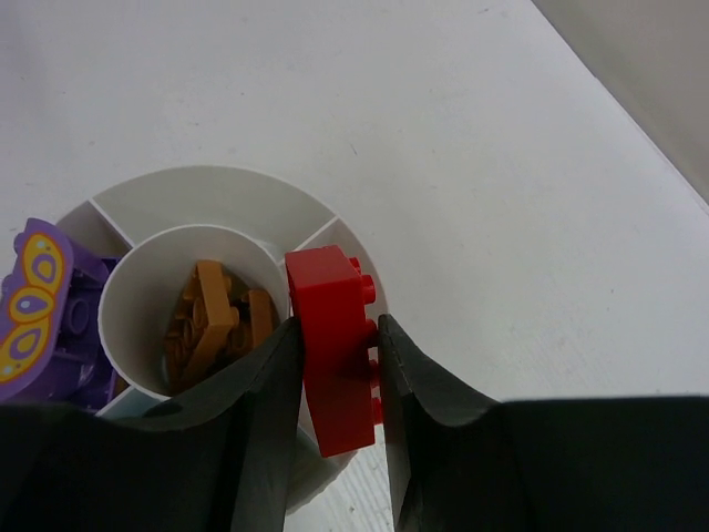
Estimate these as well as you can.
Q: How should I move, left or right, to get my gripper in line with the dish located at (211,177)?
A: left
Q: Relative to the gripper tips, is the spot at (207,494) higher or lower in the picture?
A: lower
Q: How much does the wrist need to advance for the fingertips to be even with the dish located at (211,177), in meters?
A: 0.079 meters
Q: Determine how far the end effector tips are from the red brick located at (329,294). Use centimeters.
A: 2.5 centimeters
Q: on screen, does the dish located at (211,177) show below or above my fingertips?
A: above
